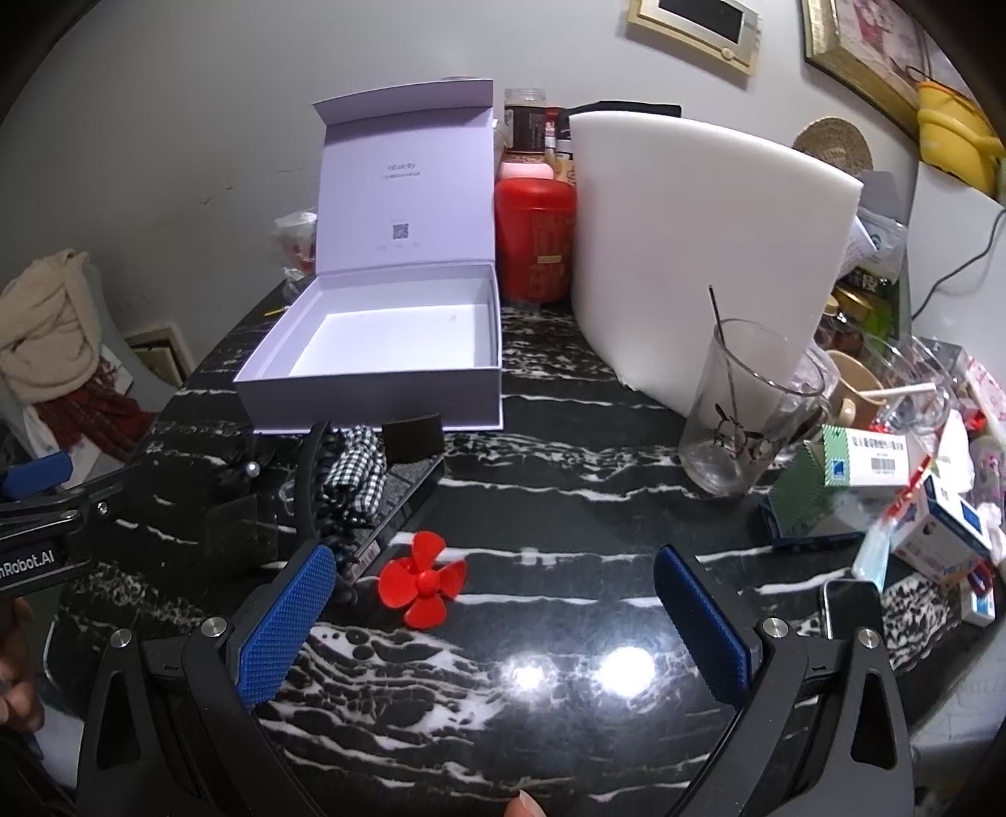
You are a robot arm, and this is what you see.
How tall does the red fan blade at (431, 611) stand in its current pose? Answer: It's 0.6 inches tall.
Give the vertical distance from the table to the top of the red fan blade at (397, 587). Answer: Its top is 1.4 inches up.
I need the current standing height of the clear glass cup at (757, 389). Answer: Its top is 4.3 inches up.
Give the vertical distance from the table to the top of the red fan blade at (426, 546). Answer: Its top is 1.5 inches up.
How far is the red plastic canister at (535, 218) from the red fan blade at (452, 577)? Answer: 14.7 inches or so.
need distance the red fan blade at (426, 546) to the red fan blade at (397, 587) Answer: They're about 1.1 inches apart.
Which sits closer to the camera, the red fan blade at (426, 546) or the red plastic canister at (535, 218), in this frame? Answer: That's the red fan blade.
